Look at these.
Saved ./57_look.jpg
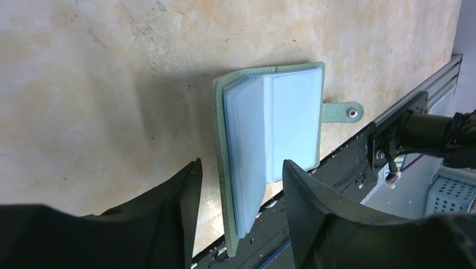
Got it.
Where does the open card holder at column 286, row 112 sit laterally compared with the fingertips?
Best guess: 36 mm right.
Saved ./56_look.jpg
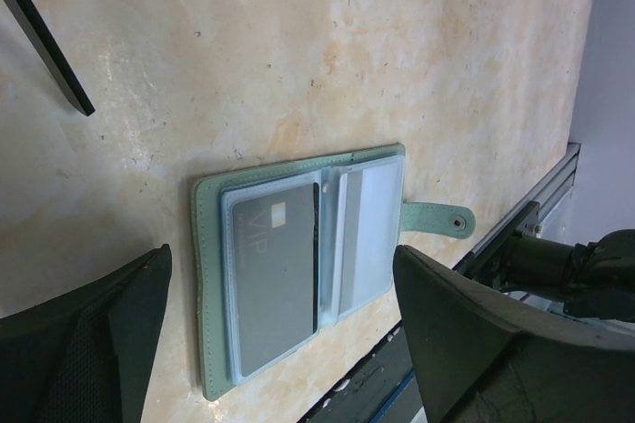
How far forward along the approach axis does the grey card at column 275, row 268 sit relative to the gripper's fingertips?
Approximately 15 mm.
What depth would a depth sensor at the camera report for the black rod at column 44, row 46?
It's about 96 mm away.
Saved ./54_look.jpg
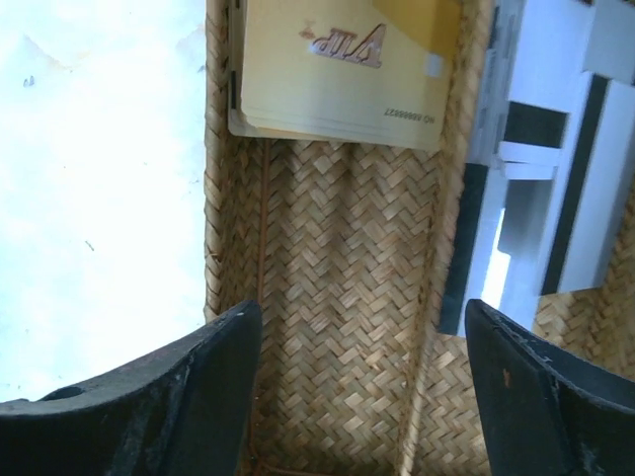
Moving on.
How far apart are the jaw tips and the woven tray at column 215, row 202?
Around 62 mm to the woven tray at column 215, row 202.
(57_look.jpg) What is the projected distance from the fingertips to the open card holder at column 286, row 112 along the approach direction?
About 61 mm.
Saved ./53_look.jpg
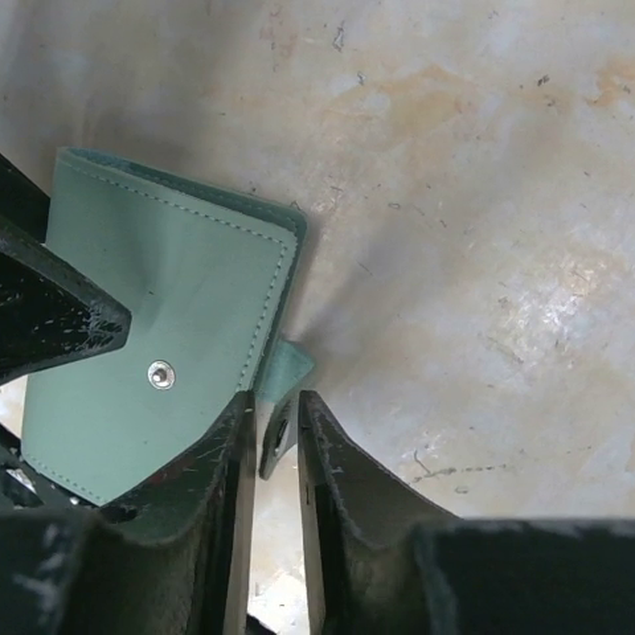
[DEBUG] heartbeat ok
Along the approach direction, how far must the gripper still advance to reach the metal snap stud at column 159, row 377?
That'd be 17 mm.
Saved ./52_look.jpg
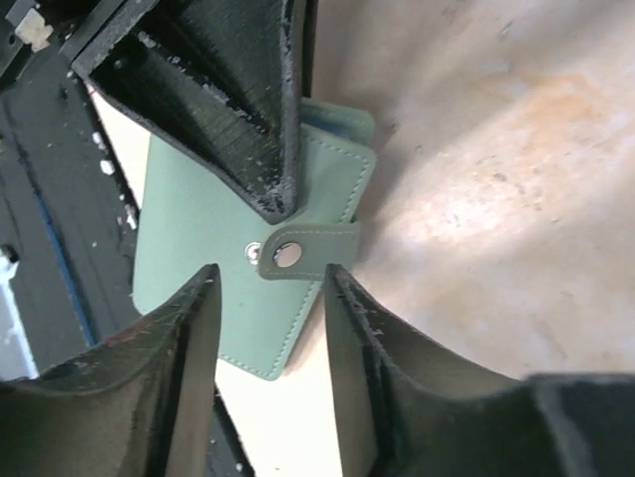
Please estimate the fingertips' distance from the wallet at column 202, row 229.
It measures 50 mm.
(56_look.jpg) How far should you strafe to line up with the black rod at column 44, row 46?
58 mm left.
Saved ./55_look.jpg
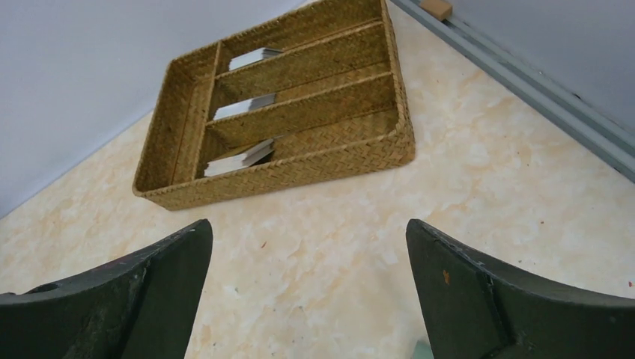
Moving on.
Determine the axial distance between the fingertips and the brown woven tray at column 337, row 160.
Roughly 157 mm ahead of the tips.
